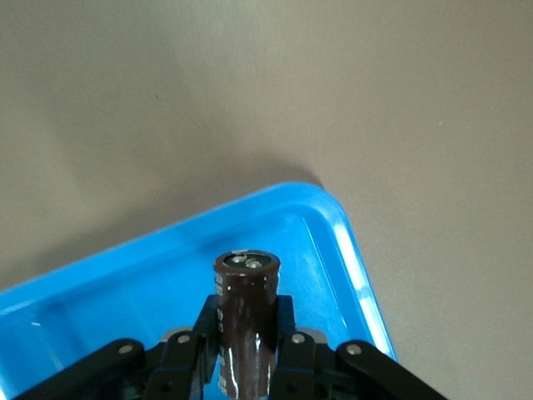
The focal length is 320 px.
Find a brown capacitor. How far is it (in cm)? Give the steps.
Pixel: (245, 272)
Edges: (218, 325), (275, 325)
Span in pixels = 275 - 218 = 57 px
Physical span ≈ 2.4 cm
Depth = focal length * physical span / span in pixels = 320 * 2.4 / 57 = 13.5 cm
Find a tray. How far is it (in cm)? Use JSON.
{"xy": [143, 287], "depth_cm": 23.5}
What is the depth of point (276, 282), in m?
0.14
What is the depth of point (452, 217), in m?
0.23
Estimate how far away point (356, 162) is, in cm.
22.3
